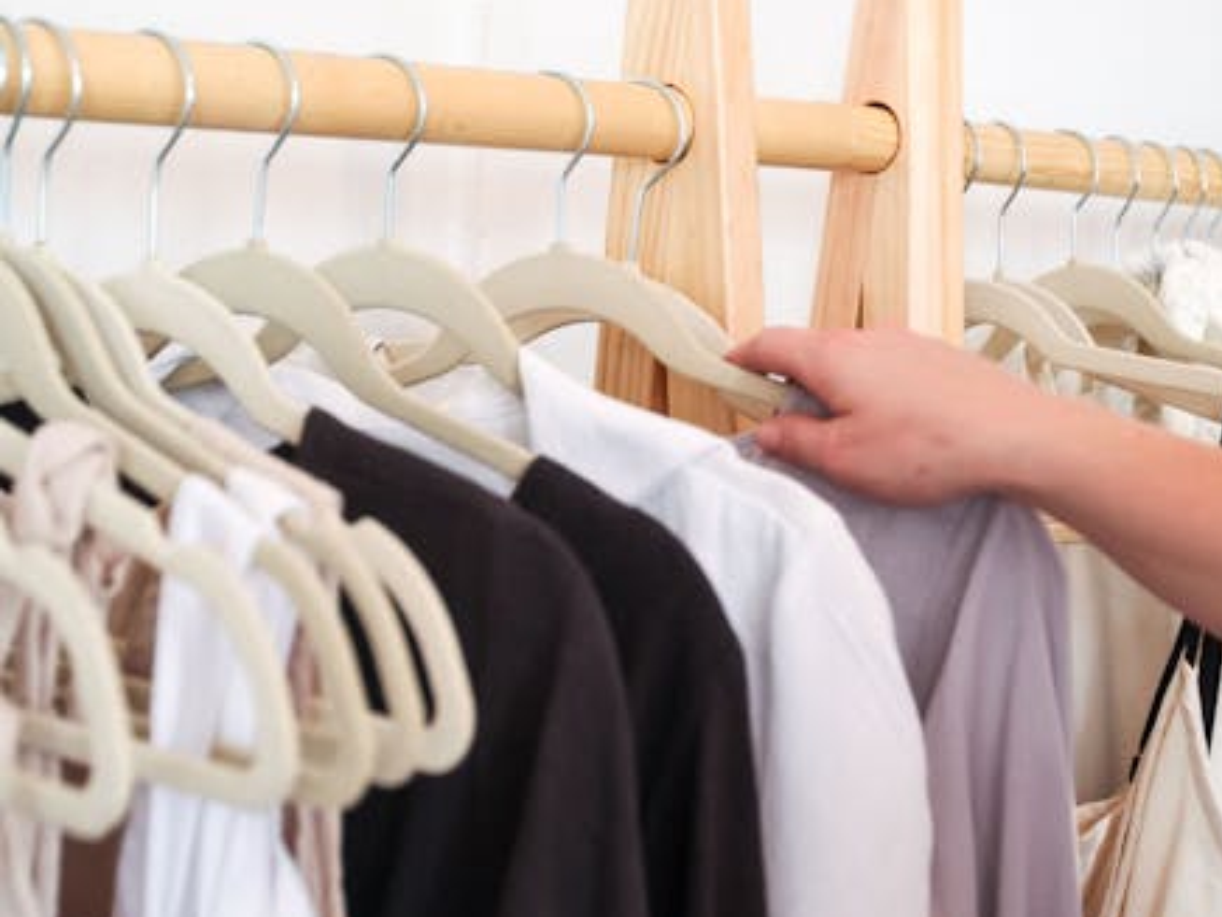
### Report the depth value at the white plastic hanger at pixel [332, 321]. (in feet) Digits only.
4.0

